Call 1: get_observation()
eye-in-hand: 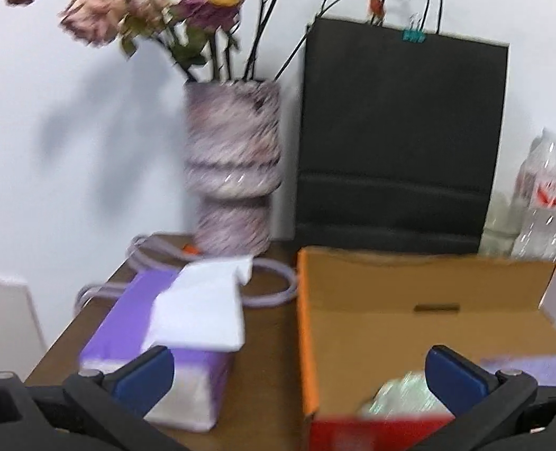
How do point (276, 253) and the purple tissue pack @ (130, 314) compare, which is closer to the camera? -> The purple tissue pack @ (130, 314).
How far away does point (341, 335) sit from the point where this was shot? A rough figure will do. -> 385 millimetres.
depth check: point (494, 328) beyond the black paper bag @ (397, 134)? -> Nope.
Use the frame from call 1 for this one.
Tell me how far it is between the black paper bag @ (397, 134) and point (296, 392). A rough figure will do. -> 323 millimetres.
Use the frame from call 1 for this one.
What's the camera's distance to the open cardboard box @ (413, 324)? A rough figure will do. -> 404 millimetres.
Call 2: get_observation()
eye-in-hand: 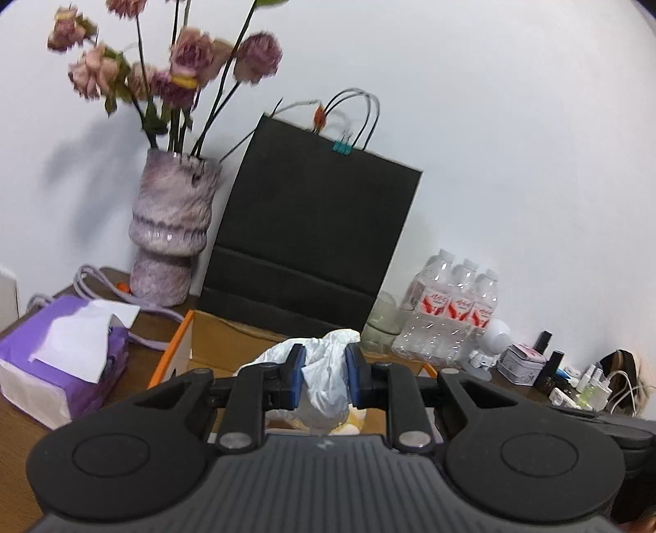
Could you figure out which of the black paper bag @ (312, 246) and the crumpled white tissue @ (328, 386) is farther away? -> The black paper bag.
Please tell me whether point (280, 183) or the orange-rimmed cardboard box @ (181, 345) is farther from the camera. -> Point (280, 183).
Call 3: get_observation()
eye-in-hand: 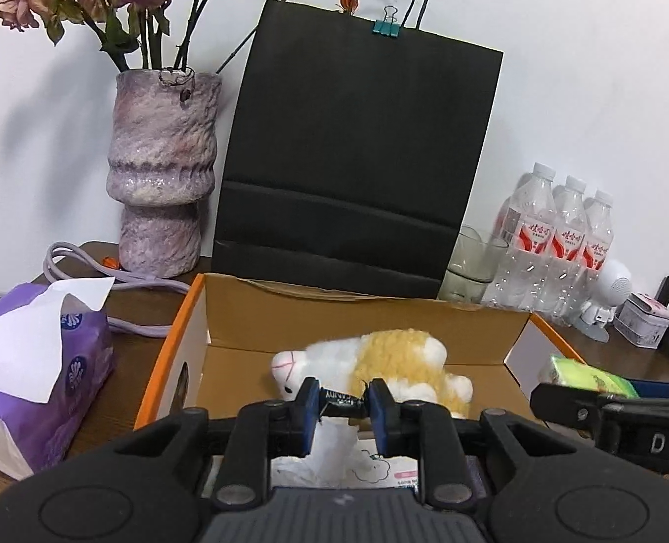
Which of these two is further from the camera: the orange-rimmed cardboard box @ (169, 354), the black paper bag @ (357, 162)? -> The black paper bag.
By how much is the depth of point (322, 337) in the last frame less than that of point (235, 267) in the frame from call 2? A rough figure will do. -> 107 millimetres.
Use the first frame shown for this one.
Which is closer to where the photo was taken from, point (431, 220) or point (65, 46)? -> Point (431, 220).
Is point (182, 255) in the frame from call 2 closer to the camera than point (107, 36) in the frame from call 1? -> Nope.
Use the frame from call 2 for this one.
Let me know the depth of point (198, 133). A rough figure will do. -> 469 millimetres.
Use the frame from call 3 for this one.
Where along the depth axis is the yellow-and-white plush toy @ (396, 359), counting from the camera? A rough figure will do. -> 198 millimetres.
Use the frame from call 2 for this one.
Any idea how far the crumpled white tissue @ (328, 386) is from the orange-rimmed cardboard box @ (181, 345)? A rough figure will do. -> 219 millimetres.
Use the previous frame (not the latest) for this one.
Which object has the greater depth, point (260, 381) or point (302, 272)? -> Point (302, 272).
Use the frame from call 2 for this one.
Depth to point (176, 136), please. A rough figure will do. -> 356 millimetres.
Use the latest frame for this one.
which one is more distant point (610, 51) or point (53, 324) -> Point (610, 51).
